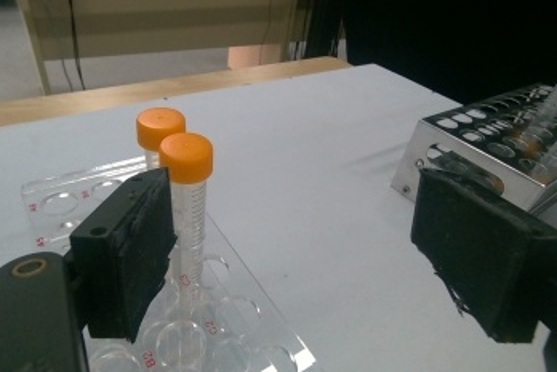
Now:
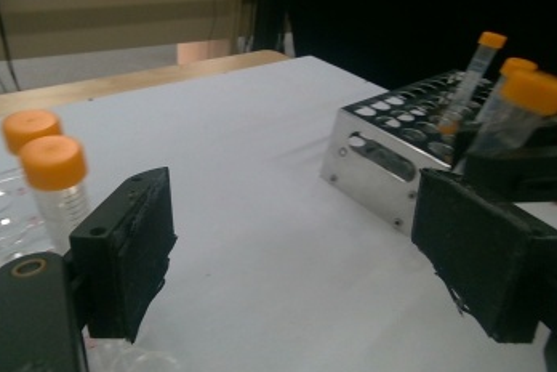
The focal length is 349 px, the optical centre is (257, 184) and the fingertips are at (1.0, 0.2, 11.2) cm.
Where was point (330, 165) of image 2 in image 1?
[403, 176]
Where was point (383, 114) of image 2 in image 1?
[465, 127]
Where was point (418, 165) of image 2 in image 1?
[506, 181]
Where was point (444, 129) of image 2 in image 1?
[533, 145]
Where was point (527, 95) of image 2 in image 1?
out of view
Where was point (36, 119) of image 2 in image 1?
[164, 116]
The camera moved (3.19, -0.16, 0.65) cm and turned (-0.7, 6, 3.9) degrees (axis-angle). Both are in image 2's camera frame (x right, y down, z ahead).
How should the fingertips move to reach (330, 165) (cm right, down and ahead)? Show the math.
In image 1: (403, 176)
Lens distortion: small
Without the rotation = (403, 176) rotated by (0.7, -6, -3.9) degrees = (361, 164)
Shift in x = 361 - 330 = 31 px
Pixels from centre = 361 - 257 = 104 px
Depth = (focal length * move right - pixels from centre * move ahead) / shift = (349 * 3.19 - 104 * 0.65) / 31 = (1113.31 - 67.6) / 31 = 1045.71 / 31 = 33.7 cm
Right of the camera = (x - centre x) * depth / focal length = (330 - 257) * 33.7 / 349 = 7.0 cm
Down from the camera = (y - centre y) * depth / focal length = (165 - 184) * 33.7 / 349 = -1.8 cm
Offset = (right, down, depth) - fingertips = (7.0, -1.8, 33.7) - (1.0, 0.2, 11.2) = (6.0, -2.0, 22.5) cm
Between the fingers? no
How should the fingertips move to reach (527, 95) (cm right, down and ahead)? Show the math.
In image 1: out of view, so can't triangulate
Depth by eye ≈ 13.2 cm
Right of the camera ≈ 10.4 cm
Down from the camera ≈ -3.4 cm
Offset = (right, down, depth) - fingertips = (10.4, -3.4, 13.2) - (1.0, 0.2, 11.2) = (9.4, -3.6, 2.0) cm
Between the fingers? no
